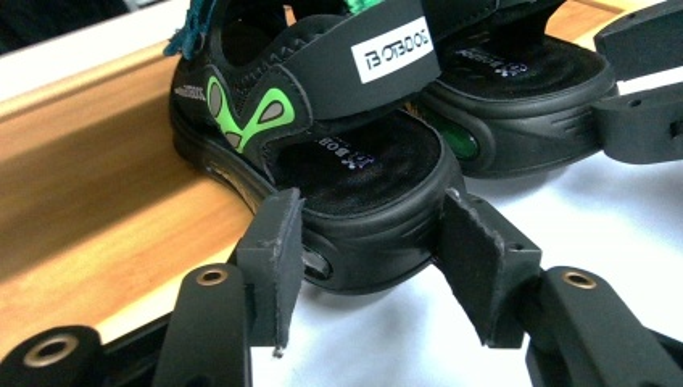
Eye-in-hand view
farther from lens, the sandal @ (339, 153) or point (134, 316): point (134, 316)
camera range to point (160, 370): 0.046 m
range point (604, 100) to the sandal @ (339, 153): 0.087 m
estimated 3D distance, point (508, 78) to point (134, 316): 0.166 m
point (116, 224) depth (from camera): 0.163 m
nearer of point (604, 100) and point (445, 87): point (604, 100)
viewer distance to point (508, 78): 0.130 m
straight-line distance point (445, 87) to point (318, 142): 0.055 m
